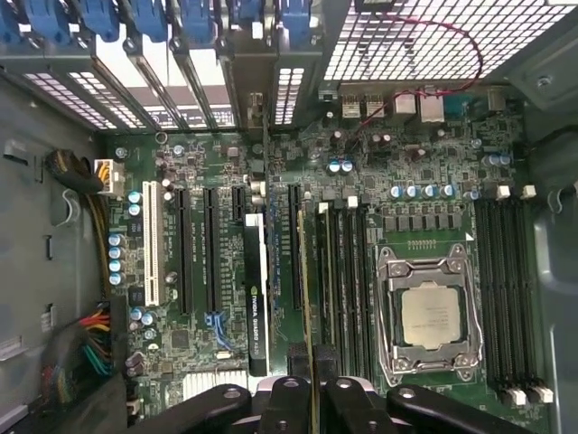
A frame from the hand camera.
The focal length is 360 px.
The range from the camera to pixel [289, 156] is 0.270 m.
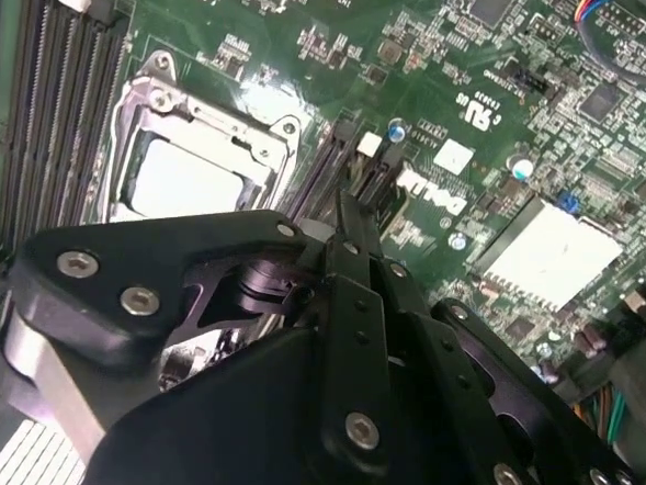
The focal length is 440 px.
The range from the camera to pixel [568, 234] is 0.189 m.
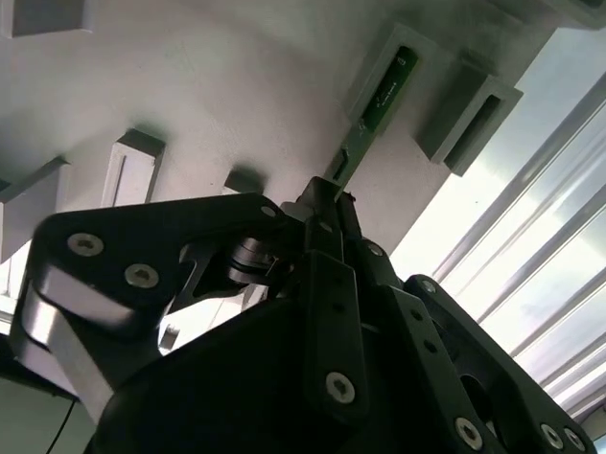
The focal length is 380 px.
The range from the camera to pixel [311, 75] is 0.147 m.
